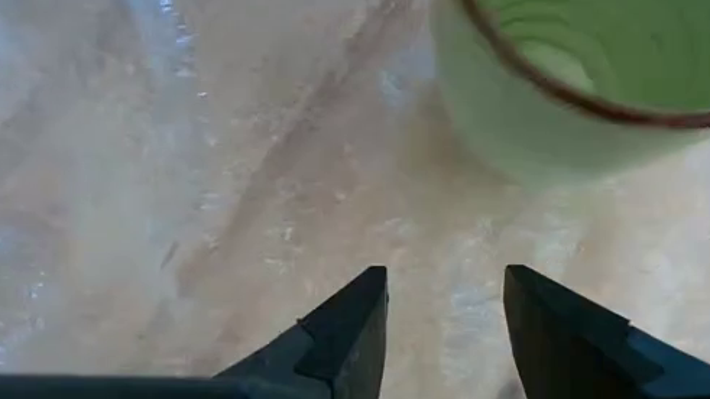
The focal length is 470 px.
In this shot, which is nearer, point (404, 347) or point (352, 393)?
point (352, 393)

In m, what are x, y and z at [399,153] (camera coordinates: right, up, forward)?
(0.018, 0.018, 0.188)

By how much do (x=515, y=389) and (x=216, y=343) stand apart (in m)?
0.112

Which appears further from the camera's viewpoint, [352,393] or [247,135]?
[247,135]

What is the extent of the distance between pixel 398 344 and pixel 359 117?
9.1 cm

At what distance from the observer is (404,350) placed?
17.2 cm

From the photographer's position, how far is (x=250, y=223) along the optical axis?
0.187 meters

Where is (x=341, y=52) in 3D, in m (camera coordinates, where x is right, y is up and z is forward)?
(-0.005, 0.062, 0.198)

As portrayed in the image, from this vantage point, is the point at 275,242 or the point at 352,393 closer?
the point at 352,393

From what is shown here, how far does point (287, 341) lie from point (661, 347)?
0.054 m

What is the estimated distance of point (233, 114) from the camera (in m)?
0.196

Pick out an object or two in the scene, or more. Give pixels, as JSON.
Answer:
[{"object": "mug", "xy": [616, 57]}]

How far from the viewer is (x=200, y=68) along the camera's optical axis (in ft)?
0.658

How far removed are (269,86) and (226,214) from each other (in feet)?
0.183

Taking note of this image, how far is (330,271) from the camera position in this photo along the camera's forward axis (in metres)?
0.181

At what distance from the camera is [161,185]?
19.2cm

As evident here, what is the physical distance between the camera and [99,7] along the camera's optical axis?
0.209 metres

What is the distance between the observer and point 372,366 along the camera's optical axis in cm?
8.5
